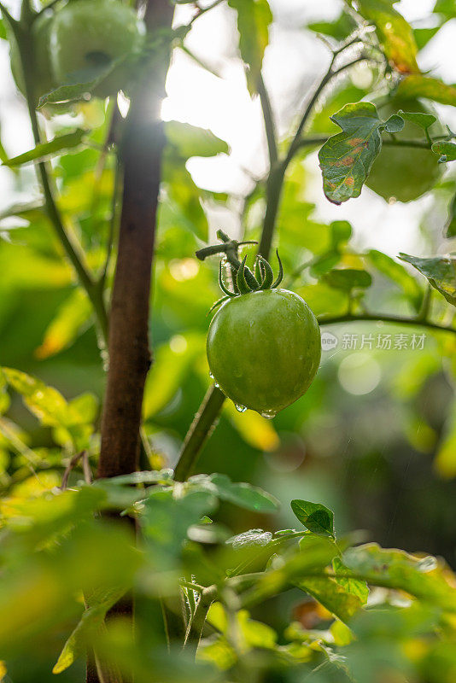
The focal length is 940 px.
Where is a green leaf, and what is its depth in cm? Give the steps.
Pixel: (351, 151)
Endpoints: (333, 202), (368, 102)
Apparent size = √((368 - 333)² + (202 - 102)²) = 106 px
Actual size ≈ 4.8 cm
Distance from the camera = focal length × actual size / apparent size = 940 × 4.8 / 106 = 42.6 cm
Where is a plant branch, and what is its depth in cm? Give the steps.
Pixel: (264, 251)
Endpoints: (182, 480), (336, 53)
Apparent size = √((336 - 182)² + (480 - 53)²) = 454 px
Actual size ≈ 25.2 cm
Distance from the camera = focal length × actual size / apparent size = 940 × 25.2 / 454 = 52.2 cm
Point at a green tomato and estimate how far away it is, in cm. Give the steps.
Pixel: (264, 349)
Endpoints: (256, 410), (272, 289)
Apparent size = √((272 - 256)² + (410 - 289)²) = 122 px
Actual size ≈ 5.8 cm
Distance from the camera = focal length × actual size / apparent size = 940 × 5.8 / 122 = 44.7 cm
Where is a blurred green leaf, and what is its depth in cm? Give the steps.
Pixel: (236, 493)
Endpoints: (190, 477), (277, 506)
Apparent size = √((277 - 190)² + (506 - 477)²) = 92 px
Actual size ≈ 3.6 cm
Distance from the camera = focal length × actual size / apparent size = 940 × 3.6 / 92 = 36.8 cm
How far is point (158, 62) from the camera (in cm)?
50.2
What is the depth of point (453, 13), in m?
0.617
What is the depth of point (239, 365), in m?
0.449
